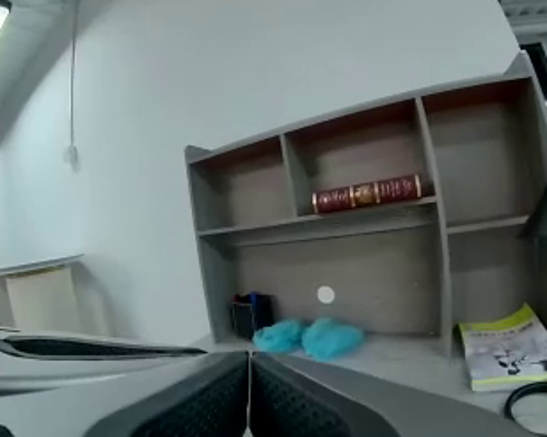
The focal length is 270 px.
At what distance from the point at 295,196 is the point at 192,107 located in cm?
57.1

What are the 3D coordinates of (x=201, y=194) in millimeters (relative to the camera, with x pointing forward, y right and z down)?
(788, -216, -73)

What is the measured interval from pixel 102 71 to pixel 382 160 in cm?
145.0

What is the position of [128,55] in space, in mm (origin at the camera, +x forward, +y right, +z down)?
(1079, -683, -789)

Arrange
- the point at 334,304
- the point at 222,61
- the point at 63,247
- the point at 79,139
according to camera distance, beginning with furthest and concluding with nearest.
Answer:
the point at 63,247 → the point at 79,139 → the point at 222,61 → the point at 334,304

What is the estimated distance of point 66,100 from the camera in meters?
1.38

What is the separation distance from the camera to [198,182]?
0.78 m

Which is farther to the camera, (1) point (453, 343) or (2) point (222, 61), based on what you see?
(2) point (222, 61)

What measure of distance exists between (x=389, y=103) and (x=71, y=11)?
2338 mm

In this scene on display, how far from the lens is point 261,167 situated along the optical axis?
796 mm

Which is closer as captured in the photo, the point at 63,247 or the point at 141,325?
the point at 141,325

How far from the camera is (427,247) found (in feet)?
1.98

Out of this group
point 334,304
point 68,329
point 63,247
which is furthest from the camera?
point 63,247

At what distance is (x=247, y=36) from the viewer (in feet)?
2.63

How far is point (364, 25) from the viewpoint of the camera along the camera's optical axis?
0.64m

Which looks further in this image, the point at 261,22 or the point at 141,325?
the point at 141,325

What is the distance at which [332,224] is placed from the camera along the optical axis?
686mm

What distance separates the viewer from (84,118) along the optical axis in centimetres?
126.7

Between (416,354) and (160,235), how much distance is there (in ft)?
3.11

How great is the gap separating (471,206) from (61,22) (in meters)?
2.76

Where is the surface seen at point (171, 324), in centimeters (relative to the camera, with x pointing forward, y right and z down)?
(102.6, -42.4, 44.2)

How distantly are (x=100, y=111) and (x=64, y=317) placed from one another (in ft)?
3.40

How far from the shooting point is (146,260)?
1067mm
